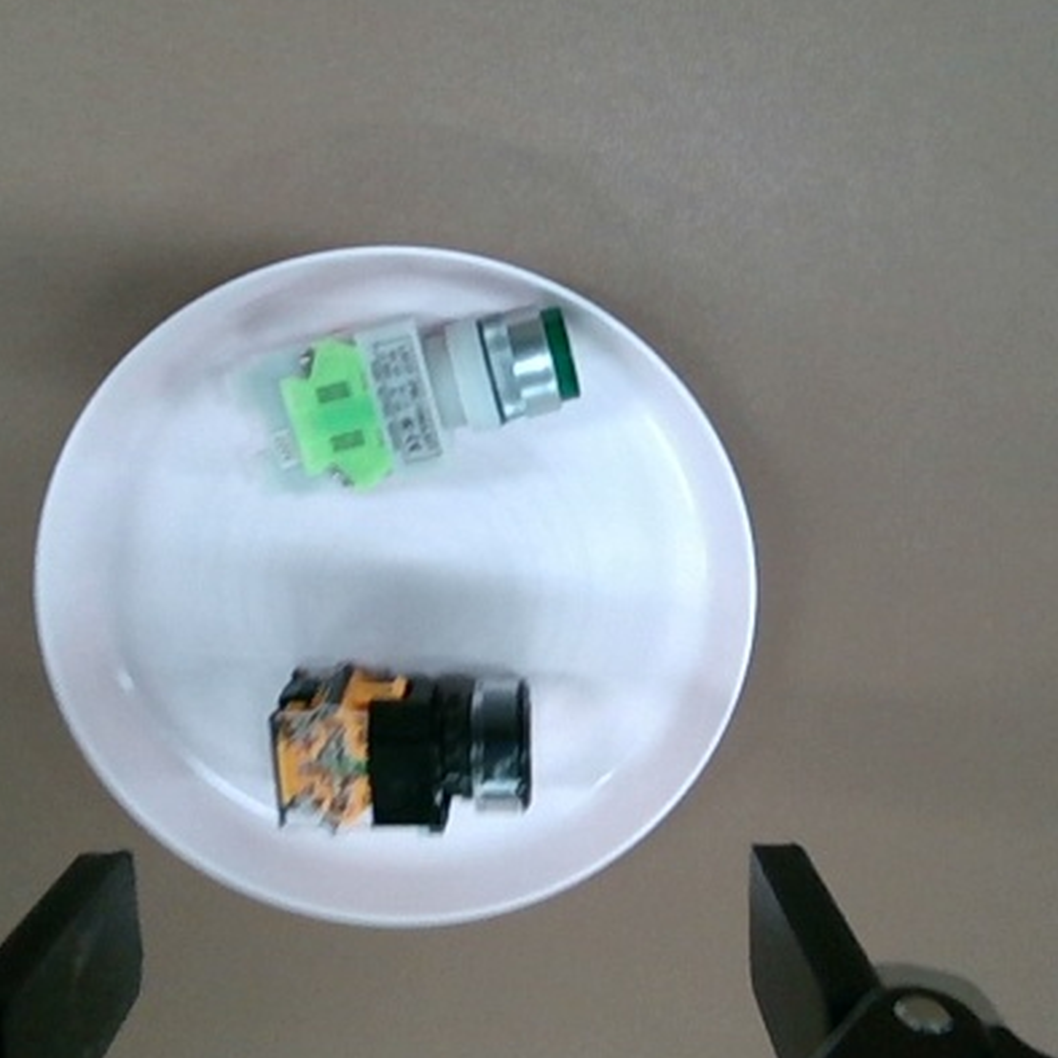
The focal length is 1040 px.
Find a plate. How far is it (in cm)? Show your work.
Position in the image: (157, 605)
Edge pixels: (40, 536), (752, 638)
Span in pixels = sqrt((752 - 40)**2 + (638 - 536)**2) = 719 px
Real span ~ 18.3 cm
Distance from the camera = focal length * real span / span in pixels = 1040 * 18.3 / 719 = 26.5 cm
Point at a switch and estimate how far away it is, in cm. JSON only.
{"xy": [390, 747], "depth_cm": 26.3}
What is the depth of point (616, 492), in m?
0.277
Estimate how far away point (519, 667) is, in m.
0.290
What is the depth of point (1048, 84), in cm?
25.5
